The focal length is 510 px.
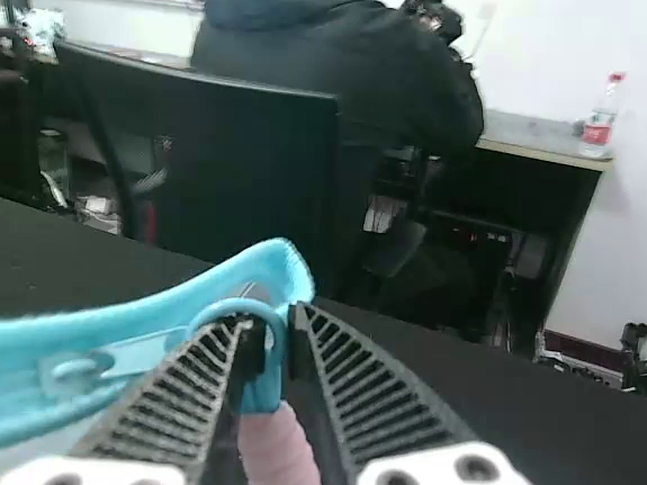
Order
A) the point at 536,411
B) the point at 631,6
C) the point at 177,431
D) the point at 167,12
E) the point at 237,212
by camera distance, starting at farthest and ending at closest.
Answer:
the point at 167,12 → the point at 631,6 → the point at 237,212 → the point at 536,411 → the point at 177,431

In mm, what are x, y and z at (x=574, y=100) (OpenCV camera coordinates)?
(733, -415, 1493)

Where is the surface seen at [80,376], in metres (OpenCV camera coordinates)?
(-0.063, 0.035, 0.132)

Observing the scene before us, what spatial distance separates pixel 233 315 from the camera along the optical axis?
0.125 m

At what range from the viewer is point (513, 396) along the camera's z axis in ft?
1.240

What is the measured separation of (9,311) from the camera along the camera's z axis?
16.06 inches

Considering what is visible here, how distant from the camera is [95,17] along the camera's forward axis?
212.8cm

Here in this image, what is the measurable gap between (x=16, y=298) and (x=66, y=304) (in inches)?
1.70

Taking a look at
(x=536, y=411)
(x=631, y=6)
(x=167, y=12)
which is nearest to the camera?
(x=536, y=411)

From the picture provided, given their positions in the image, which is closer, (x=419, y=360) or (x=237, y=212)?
(x=419, y=360)

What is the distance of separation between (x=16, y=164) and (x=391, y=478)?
2069 mm

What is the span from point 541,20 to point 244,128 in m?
1.187

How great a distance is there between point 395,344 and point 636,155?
4.341ft

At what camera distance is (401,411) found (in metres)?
0.089

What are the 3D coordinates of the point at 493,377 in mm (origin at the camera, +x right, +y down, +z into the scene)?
(129, 102, 393)

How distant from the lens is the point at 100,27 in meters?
2.141

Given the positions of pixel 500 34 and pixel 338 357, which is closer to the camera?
pixel 338 357

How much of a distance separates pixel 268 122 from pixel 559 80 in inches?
46.53

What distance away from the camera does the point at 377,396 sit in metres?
0.093

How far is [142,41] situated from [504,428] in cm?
217.3

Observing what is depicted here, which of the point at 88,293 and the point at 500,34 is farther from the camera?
the point at 500,34

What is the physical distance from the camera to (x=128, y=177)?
0.783 m

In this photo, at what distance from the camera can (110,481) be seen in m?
0.069
